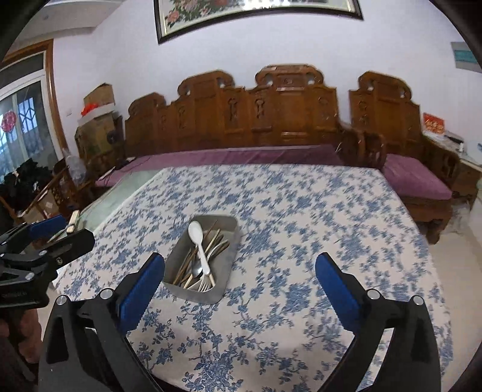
the fork at (204, 285) or the grey metal tray at (232, 245) farther away ... The grey metal tray
line length the white spoon at (199, 244) to the grey metal tray at (232, 245) ... 0.08m
the fork at (204, 285) to the spot at pixel (318, 165) dist ... 0.66m
